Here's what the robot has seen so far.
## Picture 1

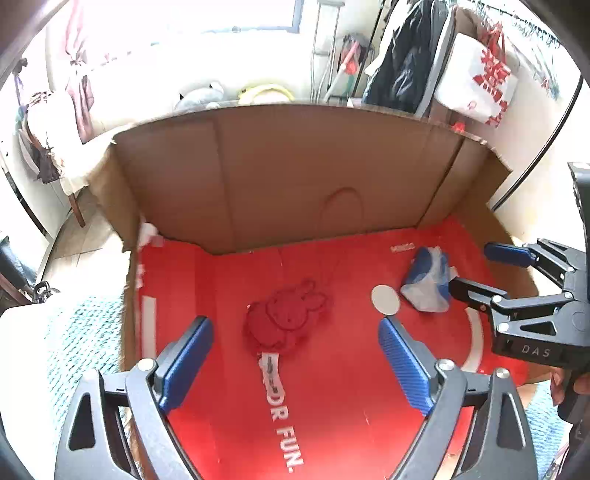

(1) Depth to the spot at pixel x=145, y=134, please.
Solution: The distance between the lens and the spot at pixel x=145, y=134 is 0.111 m.
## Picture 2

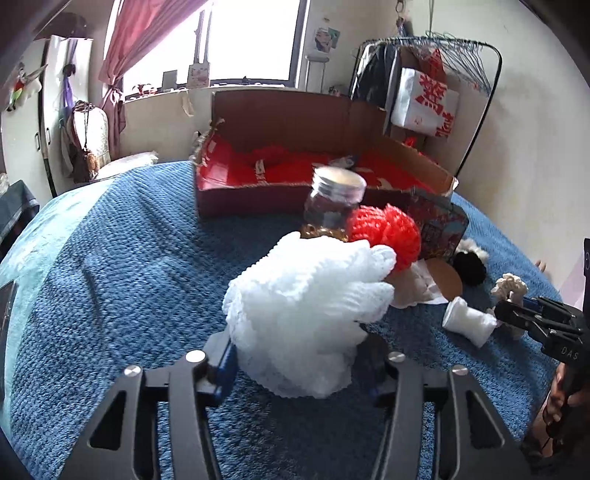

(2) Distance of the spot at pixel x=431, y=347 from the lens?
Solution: The estimated depth of the spot at pixel x=431, y=347 from the camera is 0.141 m.
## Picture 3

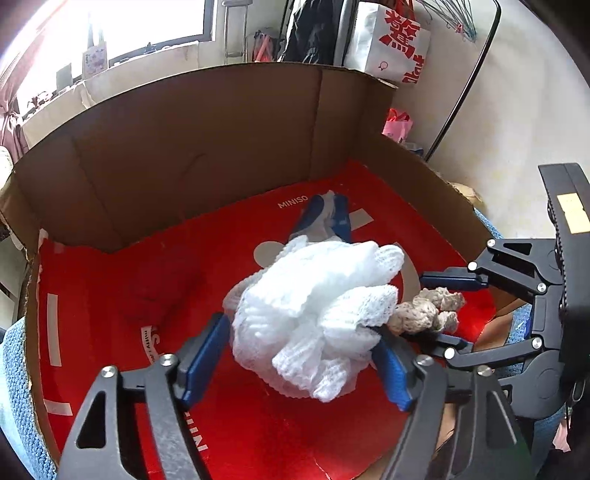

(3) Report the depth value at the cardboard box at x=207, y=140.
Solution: The camera is separated from the cardboard box at x=207, y=140 by 0.157 m.
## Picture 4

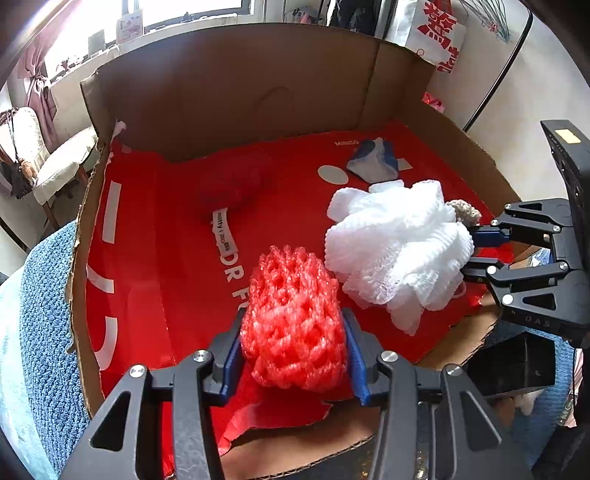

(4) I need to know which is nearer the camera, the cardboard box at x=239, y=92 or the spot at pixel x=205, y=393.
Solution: Between the cardboard box at x=239, y=92 and the spot at pixel x=205, y=393, the one that comes first in depth is the spot at pixel x=205, y=393.
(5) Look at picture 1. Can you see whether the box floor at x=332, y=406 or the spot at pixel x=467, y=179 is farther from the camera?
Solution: Between the box floor at x=332, y=406 and the spot at pixel x=467, y=179, the greater distance from the camera belongs to the spot at pixel x=467, y=179.
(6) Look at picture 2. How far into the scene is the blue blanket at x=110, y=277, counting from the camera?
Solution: The blue blanket at x=110, y=277 lies at roughly 0.150 m from the camera.
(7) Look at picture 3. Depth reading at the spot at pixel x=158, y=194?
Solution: From the lens, the spot at pixel x=158, y=194 is about 0.168 m away.
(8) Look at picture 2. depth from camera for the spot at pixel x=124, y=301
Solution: Relative to the camera, the spot at pixel x=124, y=301 sits at a depth of 0.136 m.
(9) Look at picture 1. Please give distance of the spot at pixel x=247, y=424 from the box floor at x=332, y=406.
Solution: Taking depth into account, the spot at pixel x=247, y=424 and the box floor at x=332, y=406 are 0.071 m apart.
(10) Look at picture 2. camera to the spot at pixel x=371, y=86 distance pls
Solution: The camera sees the spot at pixel x=371, y=86 at a depth of 0.875 m.
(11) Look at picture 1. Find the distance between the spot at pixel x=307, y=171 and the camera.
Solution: The distance from the camera to the spot at pixel x=307, y=171 is 0.181 m.
